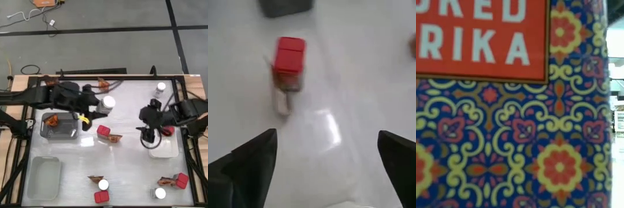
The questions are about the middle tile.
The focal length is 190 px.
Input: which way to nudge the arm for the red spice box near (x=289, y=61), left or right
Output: My answer: left.
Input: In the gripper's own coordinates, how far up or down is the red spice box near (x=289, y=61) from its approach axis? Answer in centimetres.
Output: Just 1.8 cm up.
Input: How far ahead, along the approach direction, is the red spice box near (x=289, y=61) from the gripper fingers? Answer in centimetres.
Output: 20.2 cm along the approach axis.
